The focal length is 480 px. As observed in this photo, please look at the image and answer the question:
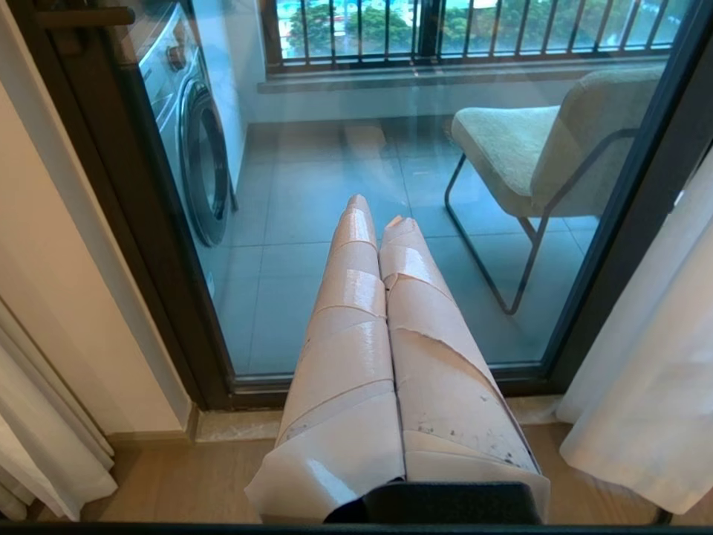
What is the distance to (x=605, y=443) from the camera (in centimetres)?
110.5

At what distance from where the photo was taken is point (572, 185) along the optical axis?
3.049ft

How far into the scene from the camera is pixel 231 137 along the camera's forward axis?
2.675 feet

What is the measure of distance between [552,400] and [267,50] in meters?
1.130

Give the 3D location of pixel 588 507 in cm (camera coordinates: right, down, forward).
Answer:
(53.7, 55.6, 111.1)

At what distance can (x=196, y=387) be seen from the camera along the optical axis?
4.145 ft

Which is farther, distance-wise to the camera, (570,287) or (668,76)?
(570,287)

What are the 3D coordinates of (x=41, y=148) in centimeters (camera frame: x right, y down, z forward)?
(-45.6, -17.2, 66.8)

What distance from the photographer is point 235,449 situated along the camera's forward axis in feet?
4.213

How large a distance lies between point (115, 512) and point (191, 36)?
1.126 metres

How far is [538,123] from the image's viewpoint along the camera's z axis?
2.734 feet

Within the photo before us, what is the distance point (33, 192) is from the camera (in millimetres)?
702

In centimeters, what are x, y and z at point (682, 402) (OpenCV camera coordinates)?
(63.9, 26.5, 95.0)

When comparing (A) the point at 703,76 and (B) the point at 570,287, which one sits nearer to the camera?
(A) the point at 703,76

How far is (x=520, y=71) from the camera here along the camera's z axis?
767 mm

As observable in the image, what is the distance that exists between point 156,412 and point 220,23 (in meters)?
0.925

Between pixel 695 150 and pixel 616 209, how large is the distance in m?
0.163

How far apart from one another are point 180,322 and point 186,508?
0.498m

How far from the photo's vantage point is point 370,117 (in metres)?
0.807

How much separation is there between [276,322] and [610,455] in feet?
2.777

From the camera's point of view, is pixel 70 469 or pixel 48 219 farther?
pixel 70 469
